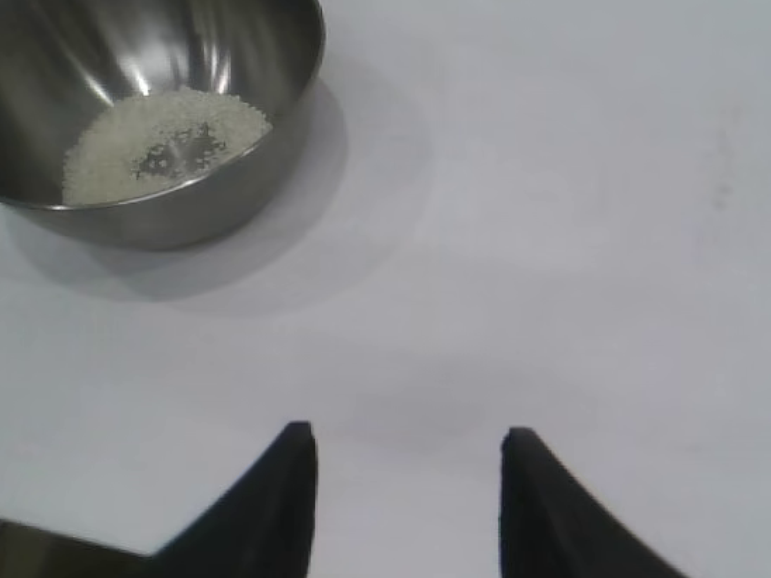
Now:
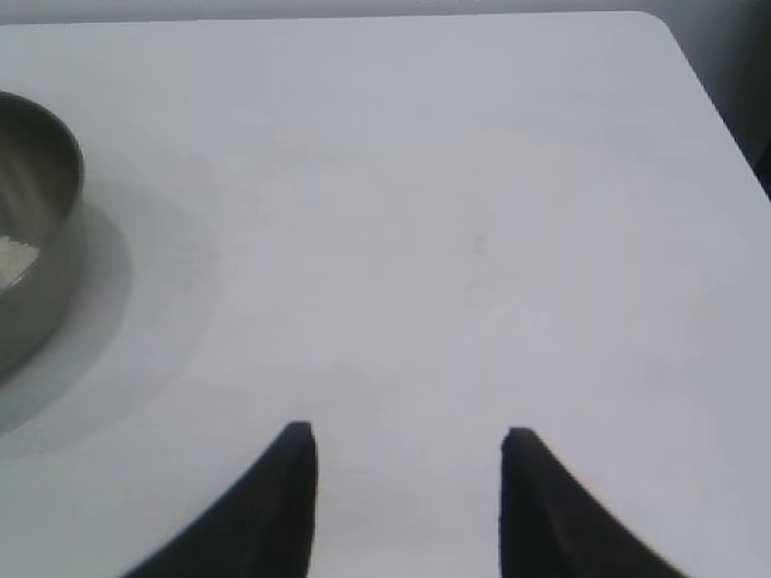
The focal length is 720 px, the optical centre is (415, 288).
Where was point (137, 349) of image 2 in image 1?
[339, 236]
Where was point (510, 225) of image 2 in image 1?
[761, 186]
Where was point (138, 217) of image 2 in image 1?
[362, 98]
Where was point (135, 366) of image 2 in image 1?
[335, 253]
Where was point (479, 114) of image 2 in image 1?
[753, 44]
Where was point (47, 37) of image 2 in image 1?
out of view
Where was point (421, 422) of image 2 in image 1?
[609, 385]
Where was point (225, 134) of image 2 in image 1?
[463, 22]
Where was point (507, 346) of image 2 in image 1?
[725, 326]
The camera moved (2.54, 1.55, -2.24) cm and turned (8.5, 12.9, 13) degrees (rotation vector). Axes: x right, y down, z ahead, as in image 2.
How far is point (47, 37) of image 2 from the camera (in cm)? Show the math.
Same point in image 1: out of view, so can't triangulate
Estimated depth ≈ 61.1 cm
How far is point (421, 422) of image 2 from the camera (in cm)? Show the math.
Same point in image 1: (609, 385)
Lens distortion: small
Without the rotation = (609, 385) rotated by (-8.5, -12.9, -13) degrees = (475, 462)
Shift in x = 475 − 421 = 54 px
Pixels from centre = 475 − 415 = 60 px
Depth = (focal length × move right − pixels from centre × move ahead) / shift = (720 × 2.54 − 60 × (-2.24)) / 54 = (1828.8 − (-134.4)) / 54 = 1963.2 / 54 = 36.4 cm
